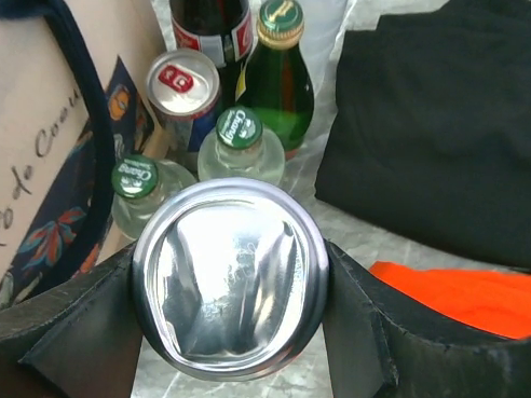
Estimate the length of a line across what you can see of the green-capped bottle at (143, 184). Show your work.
True size ~ 5.2 cm
Edges: (112, 214), (169, 161)
Size in pixels = sqrt((169 - 112)**2 + (214 - 161)**2) = 78 px
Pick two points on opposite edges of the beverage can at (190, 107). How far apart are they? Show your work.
True size ~ 4.6 cm
Edges: (160, 120), (219, 95)
Size in pixels = sqrt((219 - 160)**2 + (120 - 95)**2) = 64 px
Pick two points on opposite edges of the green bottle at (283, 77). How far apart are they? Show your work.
True size ~ 5.0 cm
Edges: (240, 77), (309, 77)
Size in pixels = 309 - 240 = 69 px
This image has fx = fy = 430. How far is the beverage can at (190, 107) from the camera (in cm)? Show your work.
Depth = focal length * true size / size in pixels = 430 * 4.6 / 64 = 30.9 cm
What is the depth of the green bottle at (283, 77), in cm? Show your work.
Depth = focal length * true size / size in pixels = 430 * 5.0 / 69 = 31.2 cm
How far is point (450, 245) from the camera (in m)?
0.384
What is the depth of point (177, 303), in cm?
11.5
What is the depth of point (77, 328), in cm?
8.8
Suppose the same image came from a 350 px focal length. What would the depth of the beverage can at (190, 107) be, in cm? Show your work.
Depth = focal length * true size / size in pixels = 350 * 4.6 / 64 = 25.2 cm
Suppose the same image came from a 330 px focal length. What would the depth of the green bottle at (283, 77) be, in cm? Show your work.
Depth = focal length * true size / size in pixels = 330 * 5.0 / 69 = 23.9 cm
